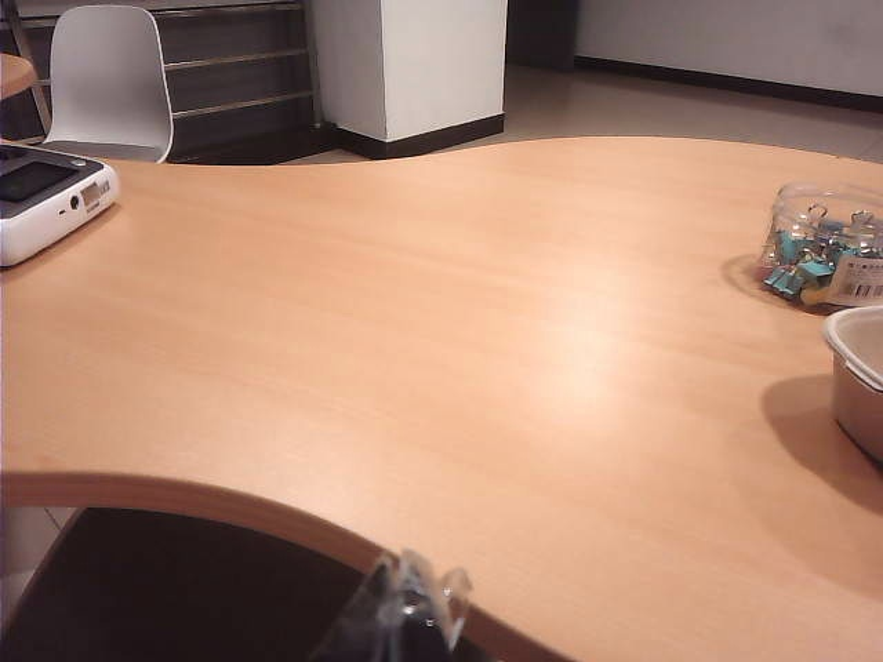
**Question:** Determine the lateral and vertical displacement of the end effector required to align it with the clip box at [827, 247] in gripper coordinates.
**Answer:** Right by 26 centimeters, then down by 8 centimeters

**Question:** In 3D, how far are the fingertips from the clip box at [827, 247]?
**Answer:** About 44 centimeters

